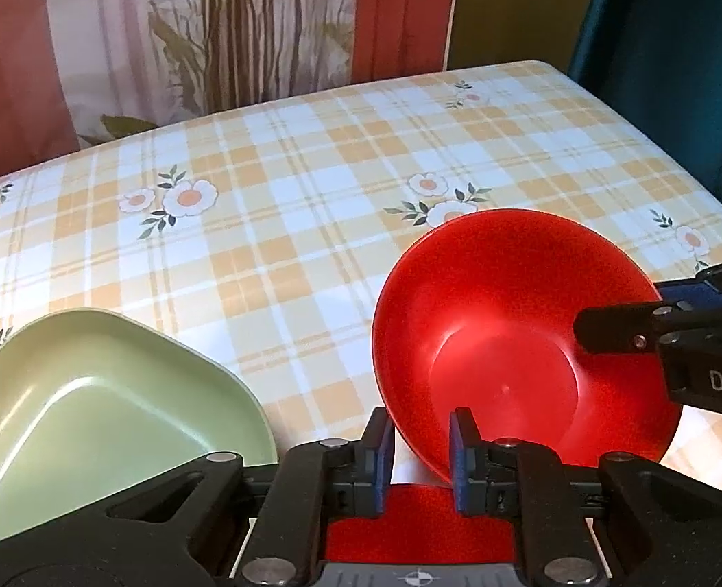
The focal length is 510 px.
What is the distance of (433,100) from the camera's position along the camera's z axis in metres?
0.437

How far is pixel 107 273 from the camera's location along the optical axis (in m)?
0.292

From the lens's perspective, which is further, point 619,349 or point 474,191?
point 474,191

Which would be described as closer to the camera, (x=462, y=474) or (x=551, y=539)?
(x=551, y=539)

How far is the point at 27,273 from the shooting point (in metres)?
0.289

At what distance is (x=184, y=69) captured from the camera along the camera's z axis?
17.55 inches

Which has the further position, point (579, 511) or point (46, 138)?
point (46, 138)

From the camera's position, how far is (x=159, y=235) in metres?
0.313

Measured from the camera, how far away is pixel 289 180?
1.152 ft

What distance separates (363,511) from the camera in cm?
9.9

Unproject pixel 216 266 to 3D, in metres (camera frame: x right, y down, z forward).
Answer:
(-0.086, -0.016, 0.297)

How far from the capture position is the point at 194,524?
70 mm

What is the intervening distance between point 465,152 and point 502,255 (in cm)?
19.6

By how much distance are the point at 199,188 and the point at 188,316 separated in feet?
0.369

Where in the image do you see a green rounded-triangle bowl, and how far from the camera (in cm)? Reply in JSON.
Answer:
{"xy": [88, 425], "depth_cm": 21.6}

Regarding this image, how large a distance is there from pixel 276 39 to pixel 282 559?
482 millimetres

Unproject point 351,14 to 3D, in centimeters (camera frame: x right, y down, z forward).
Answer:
(-1.5, -26.9, 44.4)

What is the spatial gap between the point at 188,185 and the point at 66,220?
96 mm

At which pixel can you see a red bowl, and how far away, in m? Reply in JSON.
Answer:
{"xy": [520, 343], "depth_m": 0.217}
